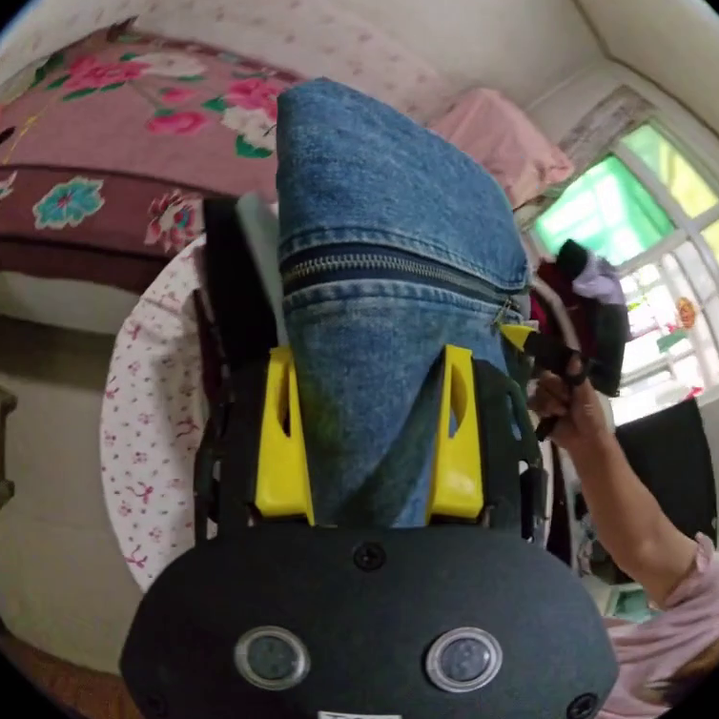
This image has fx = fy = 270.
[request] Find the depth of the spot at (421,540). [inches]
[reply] 1.9
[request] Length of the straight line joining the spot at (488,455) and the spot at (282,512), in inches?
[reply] 2.4
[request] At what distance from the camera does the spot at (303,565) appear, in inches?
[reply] 1.8
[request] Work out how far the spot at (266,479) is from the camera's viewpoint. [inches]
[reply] 2.7
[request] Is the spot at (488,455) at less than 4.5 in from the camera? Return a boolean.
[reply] true
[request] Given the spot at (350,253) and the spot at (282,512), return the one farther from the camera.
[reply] spot at (350,253)
